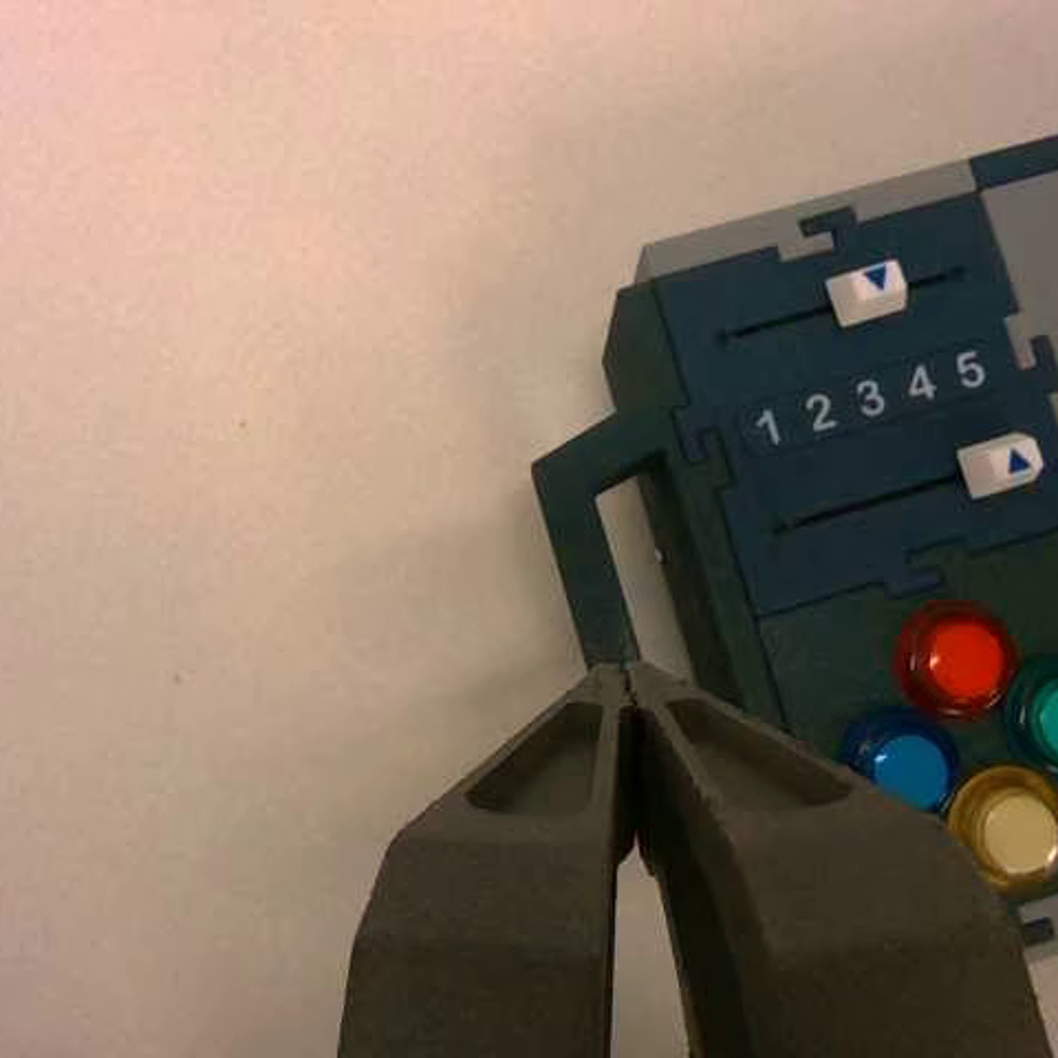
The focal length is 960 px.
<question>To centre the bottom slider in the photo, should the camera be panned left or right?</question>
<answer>Right.</answer>
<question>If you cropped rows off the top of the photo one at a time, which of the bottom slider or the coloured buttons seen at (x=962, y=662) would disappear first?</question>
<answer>The bottom slider.</answer>
